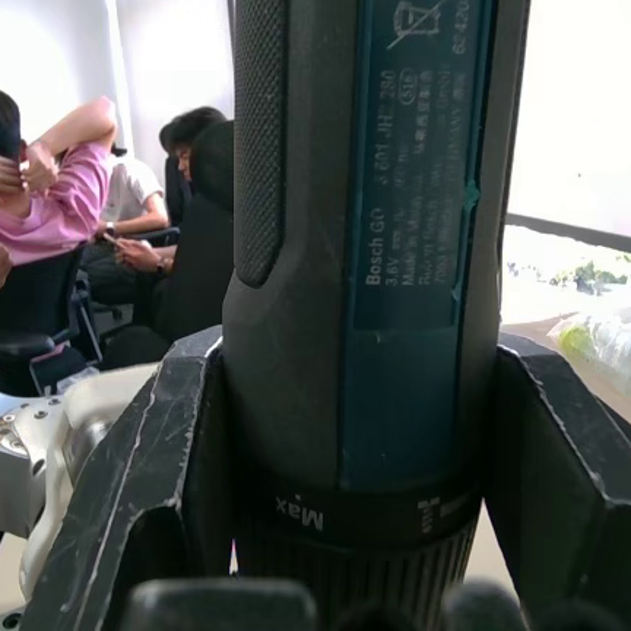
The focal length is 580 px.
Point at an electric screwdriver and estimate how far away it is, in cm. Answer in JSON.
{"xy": [379, 40], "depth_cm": 5.7}
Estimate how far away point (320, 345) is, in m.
0.065
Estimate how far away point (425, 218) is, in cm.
6.1
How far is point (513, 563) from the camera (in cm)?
7.3
